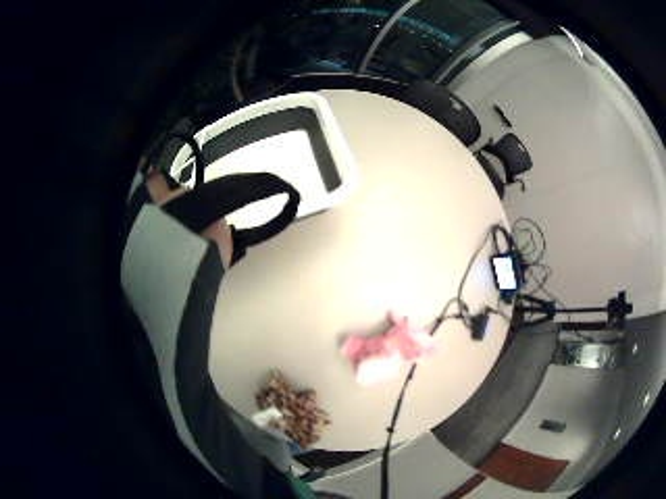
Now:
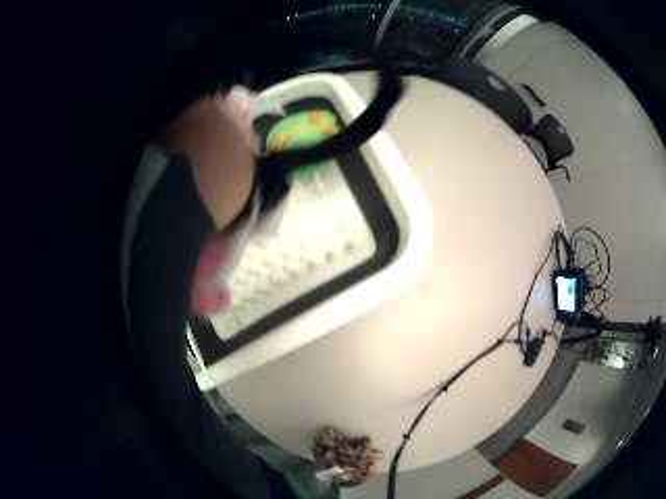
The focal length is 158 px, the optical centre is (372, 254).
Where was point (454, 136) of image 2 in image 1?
[400, 143]
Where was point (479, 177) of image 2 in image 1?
[414, 173]
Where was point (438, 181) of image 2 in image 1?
[377, 172]
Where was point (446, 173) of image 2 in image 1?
[385, 167]
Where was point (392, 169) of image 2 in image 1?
[336, 151]
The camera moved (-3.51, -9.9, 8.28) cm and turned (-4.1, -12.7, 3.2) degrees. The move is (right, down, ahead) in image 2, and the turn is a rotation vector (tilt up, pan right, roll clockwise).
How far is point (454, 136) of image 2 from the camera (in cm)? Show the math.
Match in image 1: (400, 143)
Lens distortion: too large to triangulate
Depth ≈ 25.9 cm
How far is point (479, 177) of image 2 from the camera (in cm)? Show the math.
Match in image 1: (414, 173)
Lens distortion: too large to triangulate
Depth ≈ 25.8 cm
